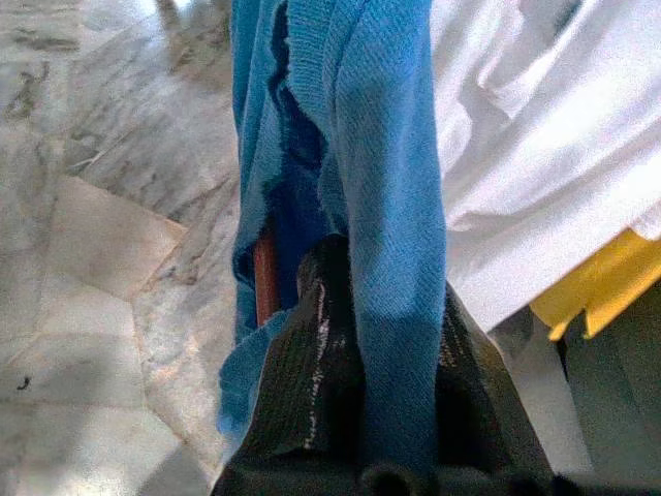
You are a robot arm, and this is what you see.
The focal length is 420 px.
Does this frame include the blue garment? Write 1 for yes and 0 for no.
1

